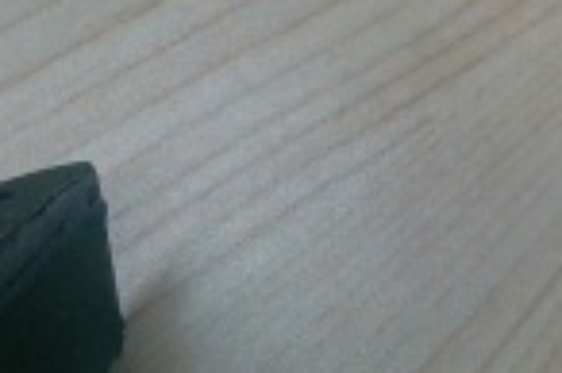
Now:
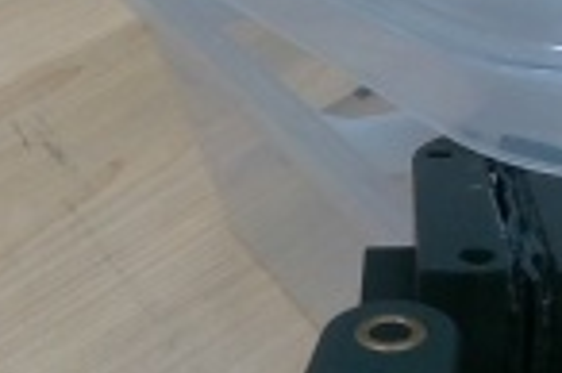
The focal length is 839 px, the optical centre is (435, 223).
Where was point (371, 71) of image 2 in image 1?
out of view
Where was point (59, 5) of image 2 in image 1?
out of view
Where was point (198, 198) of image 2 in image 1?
out of view
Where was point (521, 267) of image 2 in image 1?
on the gripper
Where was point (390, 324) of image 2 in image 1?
on the gripper
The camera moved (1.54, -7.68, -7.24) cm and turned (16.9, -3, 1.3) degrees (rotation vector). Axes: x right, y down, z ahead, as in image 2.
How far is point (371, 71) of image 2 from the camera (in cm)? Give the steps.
Same point in image 1: out of view, so can't triangulate
Estimated depth ~ 13.4 cm
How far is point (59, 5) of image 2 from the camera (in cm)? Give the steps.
Same point in image 1: out of view, so can't triangulate
Estimated depth ~ 34.5 cm
